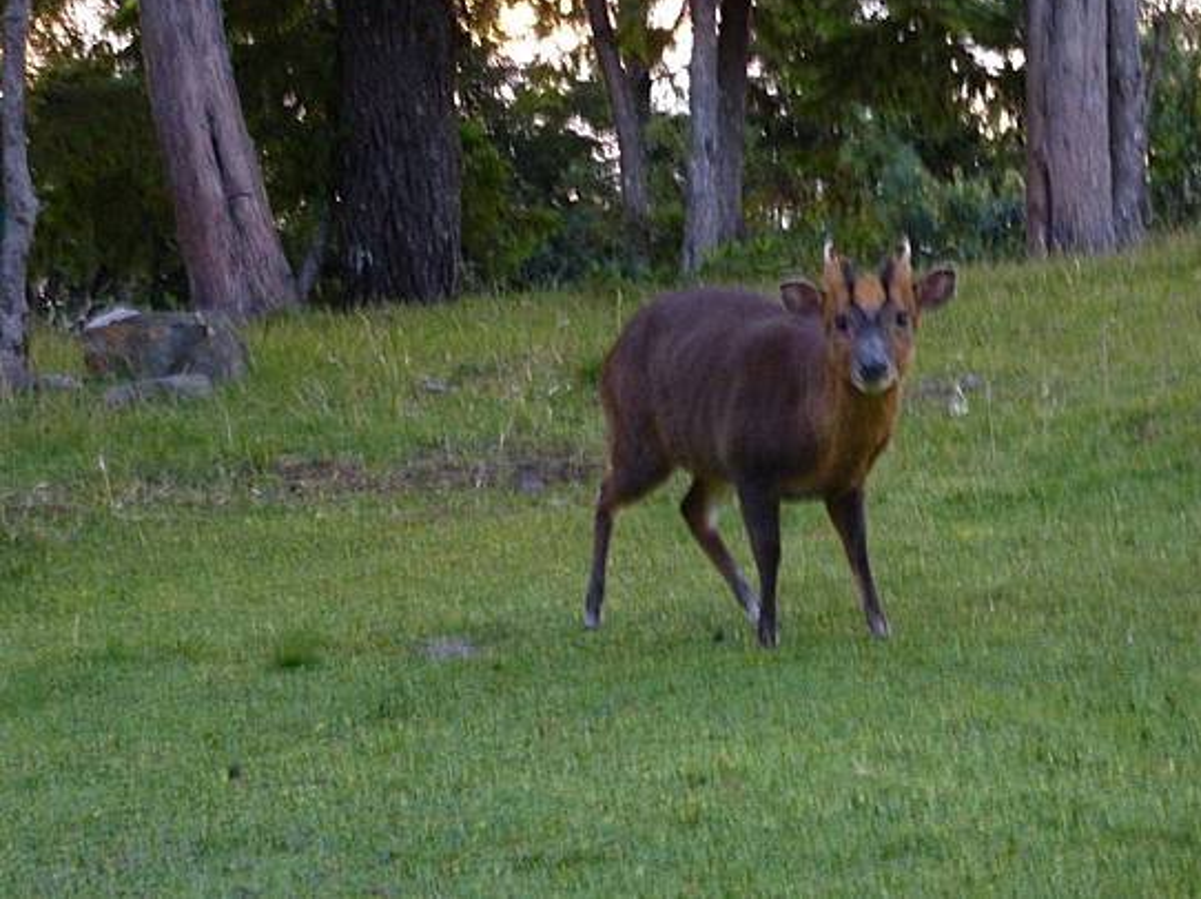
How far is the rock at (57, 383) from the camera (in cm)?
1728.9
